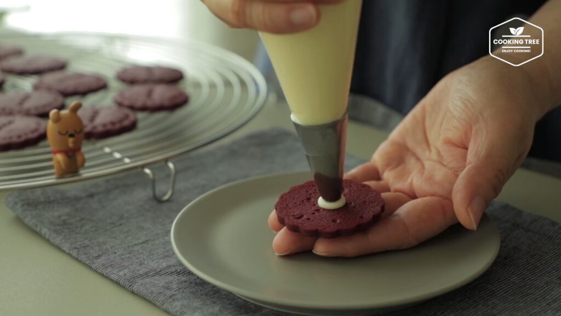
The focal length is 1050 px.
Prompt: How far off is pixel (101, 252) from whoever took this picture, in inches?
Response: 26 in

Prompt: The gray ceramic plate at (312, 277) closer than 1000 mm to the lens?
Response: yes

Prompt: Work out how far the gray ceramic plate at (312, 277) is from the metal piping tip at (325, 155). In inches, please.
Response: 3 in

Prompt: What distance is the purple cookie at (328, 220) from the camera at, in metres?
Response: 0.62 m

